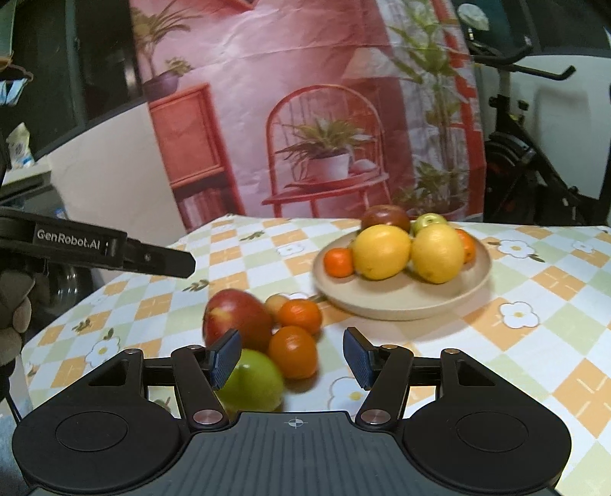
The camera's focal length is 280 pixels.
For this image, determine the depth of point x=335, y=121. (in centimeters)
85.5 centimeters
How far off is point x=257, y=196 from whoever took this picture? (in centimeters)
91.8 centimeters
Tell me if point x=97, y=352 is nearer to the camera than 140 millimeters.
no
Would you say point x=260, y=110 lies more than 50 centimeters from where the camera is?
yes
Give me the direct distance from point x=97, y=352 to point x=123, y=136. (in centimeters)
111.7 centimeters
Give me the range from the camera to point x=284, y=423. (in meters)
0.058 meters
